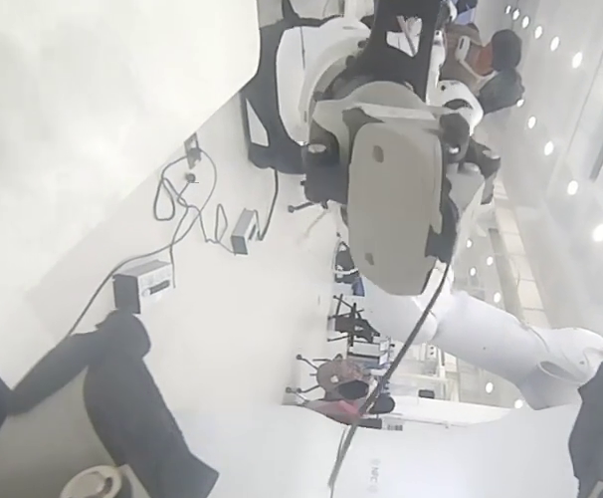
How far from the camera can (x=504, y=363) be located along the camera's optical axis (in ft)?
1.696

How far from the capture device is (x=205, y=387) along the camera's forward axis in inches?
90.65

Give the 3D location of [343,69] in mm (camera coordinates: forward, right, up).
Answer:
(271, 27, 94)

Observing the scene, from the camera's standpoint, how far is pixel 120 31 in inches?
18.16

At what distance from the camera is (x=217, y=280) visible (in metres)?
2.373

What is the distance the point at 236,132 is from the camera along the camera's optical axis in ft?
8.290

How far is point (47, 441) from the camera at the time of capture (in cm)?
8.3

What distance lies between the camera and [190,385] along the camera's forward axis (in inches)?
84.61

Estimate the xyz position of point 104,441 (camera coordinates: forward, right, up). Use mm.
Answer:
(87, -37, -37)

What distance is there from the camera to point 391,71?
264 millimetres

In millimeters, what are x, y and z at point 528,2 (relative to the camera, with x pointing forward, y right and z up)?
(6457, 3179, 3268)

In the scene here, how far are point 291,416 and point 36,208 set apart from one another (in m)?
0.306

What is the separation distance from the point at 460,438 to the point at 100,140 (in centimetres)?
44.7

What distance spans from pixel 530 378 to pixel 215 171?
6.506 ft

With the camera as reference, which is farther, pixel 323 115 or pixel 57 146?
pixel 57 146

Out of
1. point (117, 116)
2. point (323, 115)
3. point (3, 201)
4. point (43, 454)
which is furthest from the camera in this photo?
point (117, 116)

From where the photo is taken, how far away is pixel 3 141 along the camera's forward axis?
0.339m

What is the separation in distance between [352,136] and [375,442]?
36.4 centimetres

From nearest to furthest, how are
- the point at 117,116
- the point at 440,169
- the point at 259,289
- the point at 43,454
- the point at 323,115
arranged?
the point at 43,454
the point at 440,169
the point at 323,115
the point at 117,116
the point at 259,289

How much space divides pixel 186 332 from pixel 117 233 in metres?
0.615

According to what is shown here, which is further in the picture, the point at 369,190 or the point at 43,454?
the point at 369,190

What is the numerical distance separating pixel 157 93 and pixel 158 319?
146.9cm

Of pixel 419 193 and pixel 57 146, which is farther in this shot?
pixel 57 146
